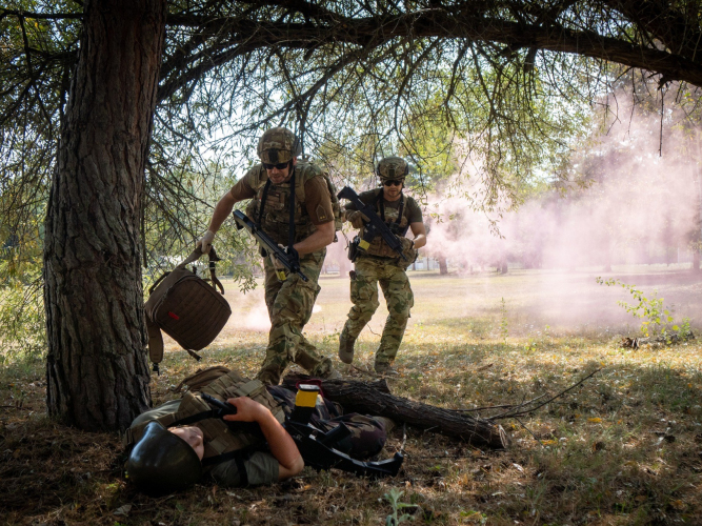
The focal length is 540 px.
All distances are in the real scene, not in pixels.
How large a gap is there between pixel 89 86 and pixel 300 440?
245 cm

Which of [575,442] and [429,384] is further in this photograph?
[429,384]

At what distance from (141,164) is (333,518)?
95.9 inches

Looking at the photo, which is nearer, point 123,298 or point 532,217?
point 123,298

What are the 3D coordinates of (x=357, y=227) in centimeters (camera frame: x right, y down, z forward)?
(7, -39, 608)

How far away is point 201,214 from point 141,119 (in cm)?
358

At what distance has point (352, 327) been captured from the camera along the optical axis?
606 cm

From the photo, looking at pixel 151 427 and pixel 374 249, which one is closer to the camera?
pixel 151 427

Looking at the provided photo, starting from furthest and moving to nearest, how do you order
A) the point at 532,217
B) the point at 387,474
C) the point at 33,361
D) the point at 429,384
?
the point at 532,217, the point at 33,361, the point at 429,384, the point at 387,474

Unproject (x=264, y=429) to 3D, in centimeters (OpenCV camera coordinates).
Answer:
(-44, 84, 275)

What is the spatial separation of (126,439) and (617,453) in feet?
8.84

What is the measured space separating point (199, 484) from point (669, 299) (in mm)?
18001

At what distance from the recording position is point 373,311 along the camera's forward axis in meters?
6.00

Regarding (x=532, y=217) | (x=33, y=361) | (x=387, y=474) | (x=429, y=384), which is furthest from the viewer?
(x=532, y=217)

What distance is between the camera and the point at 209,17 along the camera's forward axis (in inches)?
187

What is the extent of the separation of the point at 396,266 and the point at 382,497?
3.57m

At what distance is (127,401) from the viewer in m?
3.35

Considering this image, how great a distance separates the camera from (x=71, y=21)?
16.7 feet

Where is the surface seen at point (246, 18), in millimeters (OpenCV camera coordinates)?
(-903, -2123, 4723)

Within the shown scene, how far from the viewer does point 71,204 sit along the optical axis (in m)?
3.24

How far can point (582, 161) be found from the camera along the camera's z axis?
24230mm

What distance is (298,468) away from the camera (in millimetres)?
2790

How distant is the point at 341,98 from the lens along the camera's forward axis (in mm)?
6618
